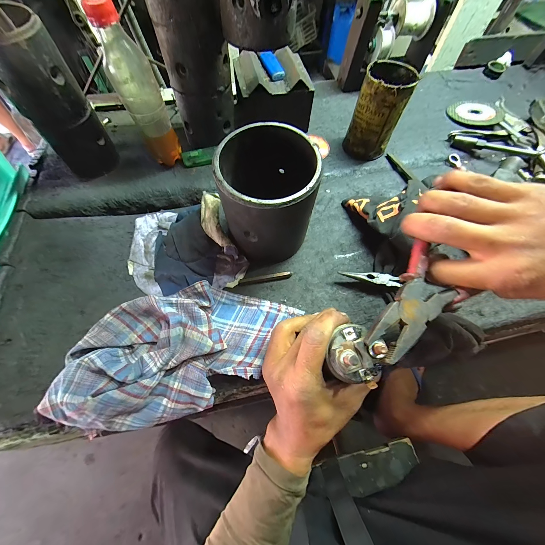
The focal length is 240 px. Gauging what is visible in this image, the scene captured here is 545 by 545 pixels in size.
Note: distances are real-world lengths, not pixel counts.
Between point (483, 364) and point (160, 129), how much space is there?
1509mm

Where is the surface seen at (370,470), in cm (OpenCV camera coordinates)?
(19.7, 39.9, 47.4)

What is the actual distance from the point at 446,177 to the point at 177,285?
0.321m

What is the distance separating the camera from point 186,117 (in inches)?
14.56

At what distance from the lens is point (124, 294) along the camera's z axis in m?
0.309

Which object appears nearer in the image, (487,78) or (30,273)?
(30,273)

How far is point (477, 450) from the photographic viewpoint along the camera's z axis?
0.395 metres

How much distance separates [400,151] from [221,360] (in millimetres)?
468

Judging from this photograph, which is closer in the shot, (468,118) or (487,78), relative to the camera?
(468,118)

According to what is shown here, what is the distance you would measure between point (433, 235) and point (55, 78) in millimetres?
445

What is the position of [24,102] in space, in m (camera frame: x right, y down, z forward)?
(-0.299, -0.205, 0.284)

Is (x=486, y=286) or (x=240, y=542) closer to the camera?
(x=486, y=286)

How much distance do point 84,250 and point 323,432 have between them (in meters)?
0.378

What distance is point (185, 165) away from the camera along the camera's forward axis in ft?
1.307

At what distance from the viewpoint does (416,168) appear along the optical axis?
419mm

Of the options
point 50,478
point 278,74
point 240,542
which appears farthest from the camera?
point 50,478

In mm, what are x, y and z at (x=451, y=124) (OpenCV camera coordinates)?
(359, -297, 471)

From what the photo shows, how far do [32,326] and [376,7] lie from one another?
27.62 inches

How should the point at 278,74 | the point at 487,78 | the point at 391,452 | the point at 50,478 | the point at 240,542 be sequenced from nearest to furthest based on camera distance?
the point at 240,542, the point at 278,74, the point at 391,452, the point at 487,78, the point at 50,478

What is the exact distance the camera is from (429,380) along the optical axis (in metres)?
1.072

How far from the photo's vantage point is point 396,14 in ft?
1.395

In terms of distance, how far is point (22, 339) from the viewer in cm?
27.7

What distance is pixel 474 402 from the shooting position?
409mm
